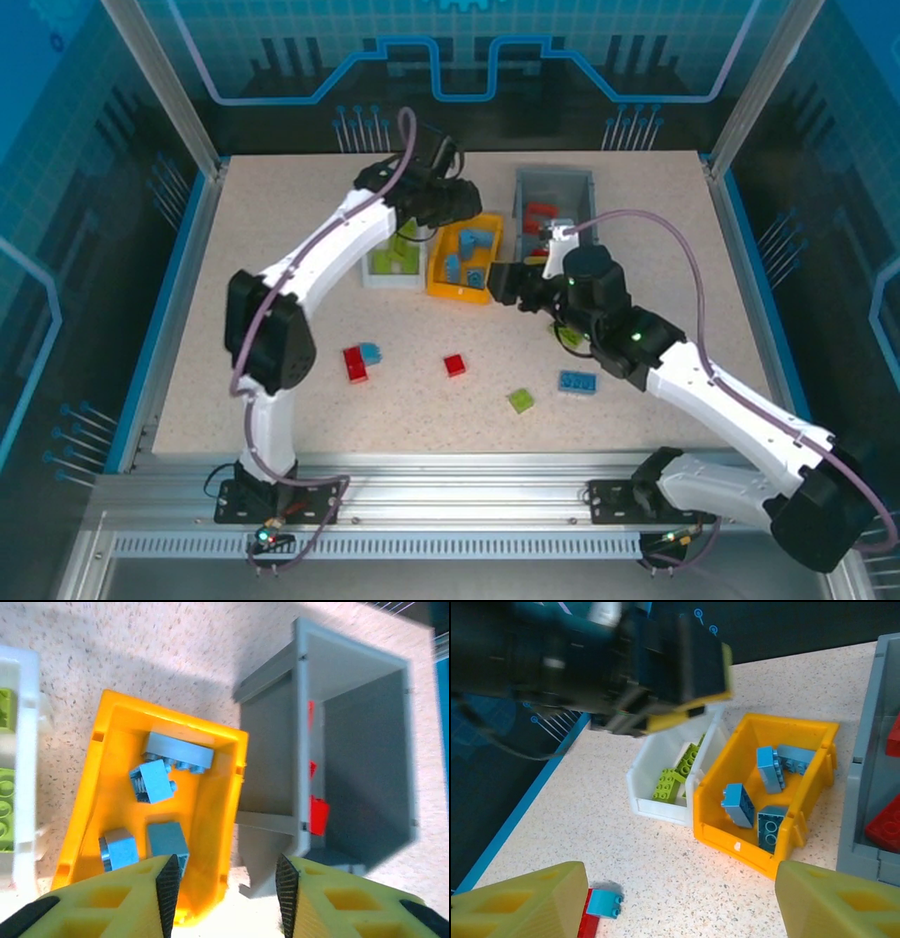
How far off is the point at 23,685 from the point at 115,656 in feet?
0.391

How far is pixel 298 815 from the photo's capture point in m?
0.207

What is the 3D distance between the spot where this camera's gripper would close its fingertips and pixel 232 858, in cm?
22.2

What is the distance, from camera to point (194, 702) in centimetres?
30.2

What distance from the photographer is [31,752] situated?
0.167 metres

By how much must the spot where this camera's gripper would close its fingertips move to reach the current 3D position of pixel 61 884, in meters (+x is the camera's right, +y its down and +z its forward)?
(-0.103, 0.038, 0.076)

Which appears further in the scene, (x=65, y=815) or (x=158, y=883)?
(x=65, y=815)

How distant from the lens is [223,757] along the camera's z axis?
248 millimetres

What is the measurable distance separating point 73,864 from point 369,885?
17.2 cm

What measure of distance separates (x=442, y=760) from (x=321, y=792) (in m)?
0.319

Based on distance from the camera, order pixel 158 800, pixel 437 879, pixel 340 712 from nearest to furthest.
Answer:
pixel 158 800, pixel 340 712, pixel 437 879

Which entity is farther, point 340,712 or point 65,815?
point 340,712

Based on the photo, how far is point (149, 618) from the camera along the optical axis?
28.9cm

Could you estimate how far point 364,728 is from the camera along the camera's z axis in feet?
1.048

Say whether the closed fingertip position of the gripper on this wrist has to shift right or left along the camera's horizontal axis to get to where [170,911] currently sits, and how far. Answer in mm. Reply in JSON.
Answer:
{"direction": "left", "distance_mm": 18}

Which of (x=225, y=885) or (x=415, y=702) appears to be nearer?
(x=225, y=885)

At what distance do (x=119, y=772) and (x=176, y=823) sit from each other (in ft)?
0.241

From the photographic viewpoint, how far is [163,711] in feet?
0.674

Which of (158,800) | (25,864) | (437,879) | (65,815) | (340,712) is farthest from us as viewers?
(437,879)

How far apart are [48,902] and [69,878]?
0.435 ft

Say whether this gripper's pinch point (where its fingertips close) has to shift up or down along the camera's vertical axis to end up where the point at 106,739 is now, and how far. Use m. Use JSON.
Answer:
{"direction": "up", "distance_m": 0.055}

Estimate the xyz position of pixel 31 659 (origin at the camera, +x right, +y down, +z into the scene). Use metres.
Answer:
(-0.122, -0.070, 0.171)

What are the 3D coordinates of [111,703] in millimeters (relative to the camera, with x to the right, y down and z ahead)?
(-78, -46, 190)

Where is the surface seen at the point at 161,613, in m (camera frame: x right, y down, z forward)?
(-0.068, -0.170, 0.295)

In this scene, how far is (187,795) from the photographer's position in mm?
286

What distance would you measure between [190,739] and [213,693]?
9.1cm

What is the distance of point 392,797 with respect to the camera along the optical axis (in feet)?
0.929
